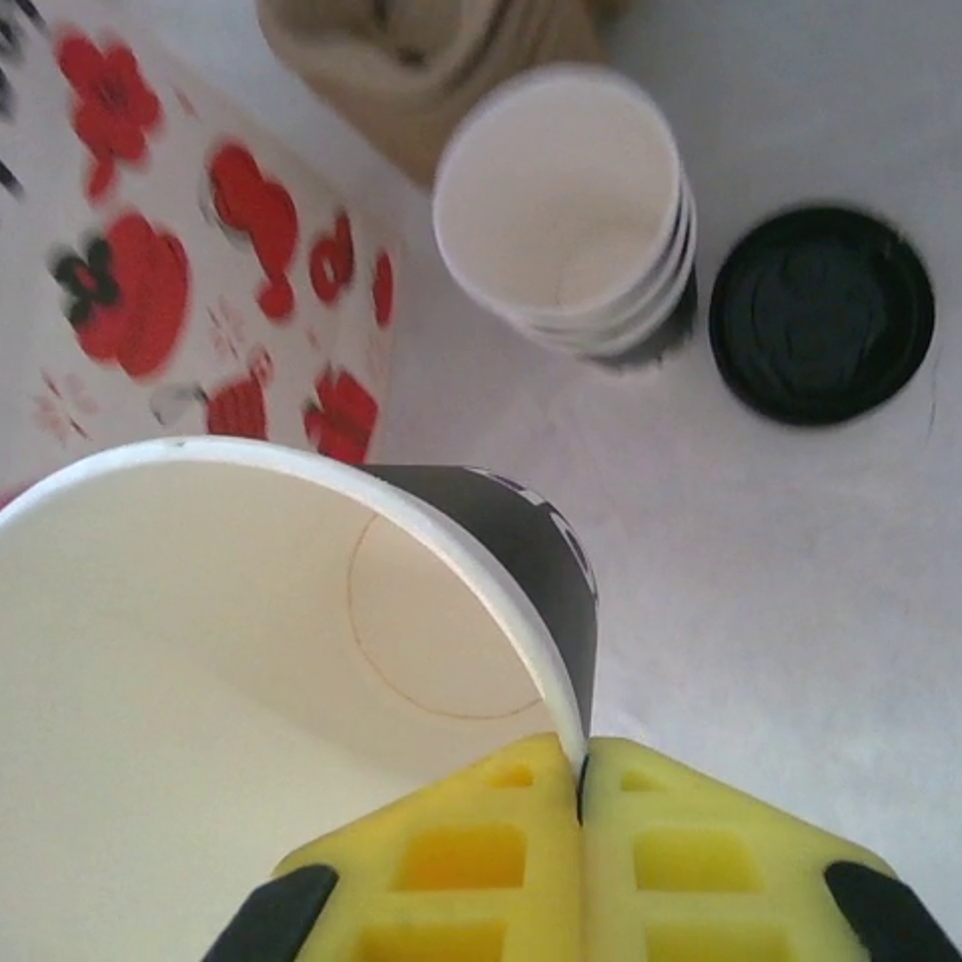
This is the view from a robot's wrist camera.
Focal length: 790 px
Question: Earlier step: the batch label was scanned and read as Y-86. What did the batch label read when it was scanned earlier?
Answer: The batch label read Y-86.

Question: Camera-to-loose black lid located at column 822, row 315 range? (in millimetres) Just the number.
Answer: 340

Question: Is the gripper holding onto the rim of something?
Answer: Yes, a cup's rim.

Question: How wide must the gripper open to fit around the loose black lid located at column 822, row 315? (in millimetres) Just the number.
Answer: 89

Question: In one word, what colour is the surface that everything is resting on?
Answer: White

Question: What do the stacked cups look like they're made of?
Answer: Paper or thin card.

